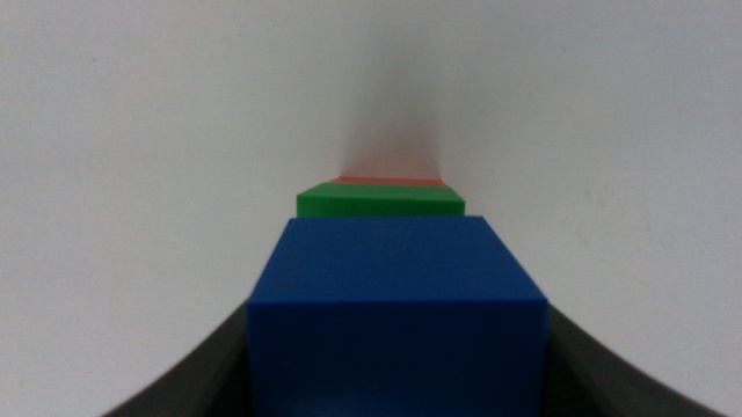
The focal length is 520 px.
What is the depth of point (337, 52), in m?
0.238
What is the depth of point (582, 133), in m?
0.241
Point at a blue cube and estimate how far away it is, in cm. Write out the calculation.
Location: (395, 304)
Endpoints: (247, 316), (547, 316)
Size in the image = 547 − 247 = 300 px
Physical size ≈ 5.6 cm
Depth = focal length × physical size / size in the image = 520 × 5.6 / 300 = 9.7 cm
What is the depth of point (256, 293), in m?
0.101
